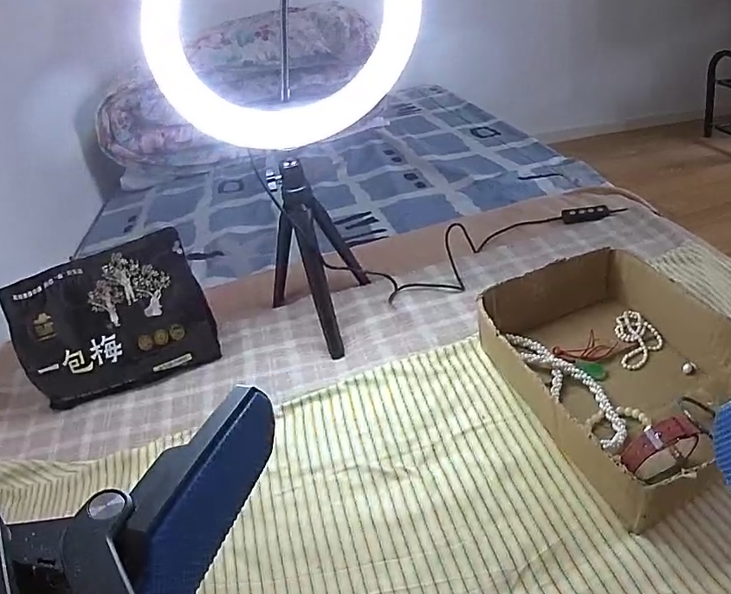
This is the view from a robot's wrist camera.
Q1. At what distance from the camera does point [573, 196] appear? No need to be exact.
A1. It's 0.77 meters away.

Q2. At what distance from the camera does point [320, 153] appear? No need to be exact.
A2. It's 1.20 meters away.

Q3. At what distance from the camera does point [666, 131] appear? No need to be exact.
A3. It's 1.86 meters away.

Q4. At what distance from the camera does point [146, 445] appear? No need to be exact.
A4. It's 0.48 meters away.

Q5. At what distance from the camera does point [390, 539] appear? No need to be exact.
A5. It's 0.36 meters away.

